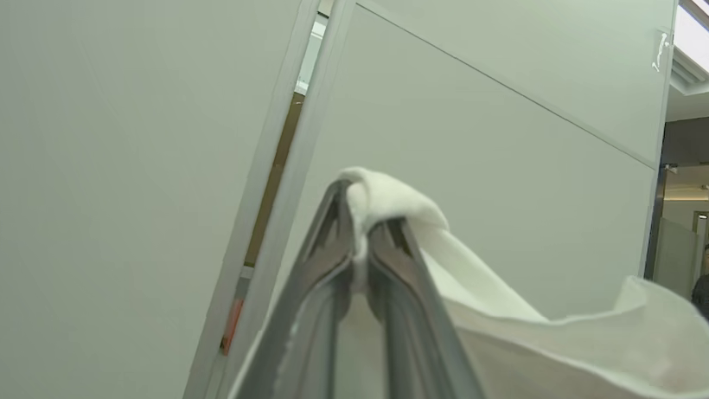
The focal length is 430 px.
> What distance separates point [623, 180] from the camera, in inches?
43.7 in
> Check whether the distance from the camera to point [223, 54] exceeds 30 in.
no
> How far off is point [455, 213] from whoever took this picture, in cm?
84.3 cm
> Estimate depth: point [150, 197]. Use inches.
23.2 in
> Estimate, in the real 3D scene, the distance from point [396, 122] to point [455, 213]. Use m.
0.218 m
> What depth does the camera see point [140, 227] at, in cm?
58.3 cm
